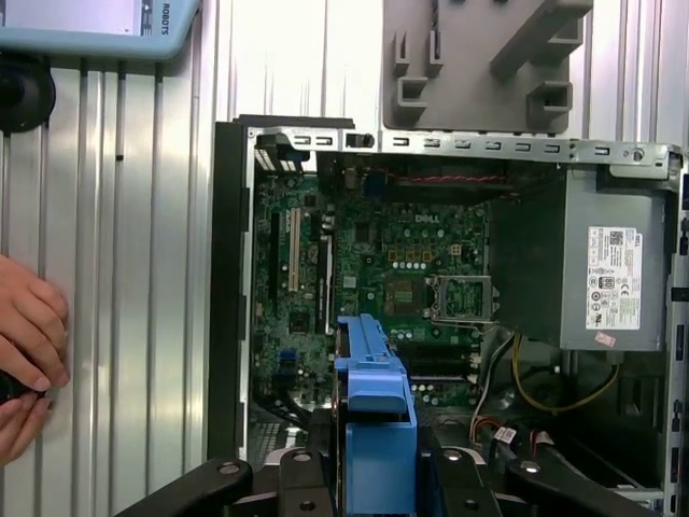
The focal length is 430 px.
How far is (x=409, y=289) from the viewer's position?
1.496 feet

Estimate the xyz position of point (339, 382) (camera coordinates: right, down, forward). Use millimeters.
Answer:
(-1, 42, 149)

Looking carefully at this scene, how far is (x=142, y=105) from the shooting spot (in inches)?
18.26

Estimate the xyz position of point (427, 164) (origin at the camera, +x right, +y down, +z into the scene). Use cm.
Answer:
(6.2, -7.2, 31.0)

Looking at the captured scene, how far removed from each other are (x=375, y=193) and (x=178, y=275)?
23.1cm

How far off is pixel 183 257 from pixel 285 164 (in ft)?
0.525

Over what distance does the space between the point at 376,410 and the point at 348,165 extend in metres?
0.291

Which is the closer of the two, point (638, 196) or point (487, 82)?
point (638, 196)

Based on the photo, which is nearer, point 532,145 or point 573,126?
point 532,145

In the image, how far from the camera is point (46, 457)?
46.3 cm

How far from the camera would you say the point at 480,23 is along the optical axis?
0.467 metres

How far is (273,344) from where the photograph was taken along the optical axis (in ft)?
1.479

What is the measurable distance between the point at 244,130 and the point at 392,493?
25.0cm

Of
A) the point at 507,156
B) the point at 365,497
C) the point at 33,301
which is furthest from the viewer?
the point at 33,301

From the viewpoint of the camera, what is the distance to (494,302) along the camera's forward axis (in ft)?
1.434

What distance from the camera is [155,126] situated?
0.465 metres

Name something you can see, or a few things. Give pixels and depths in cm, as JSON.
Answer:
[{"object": "green motherboard", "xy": [366, 270], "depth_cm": 45.5}, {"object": "blue-framed slab", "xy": [376, 414], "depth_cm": 13.1}]

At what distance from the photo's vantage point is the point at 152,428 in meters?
0.469
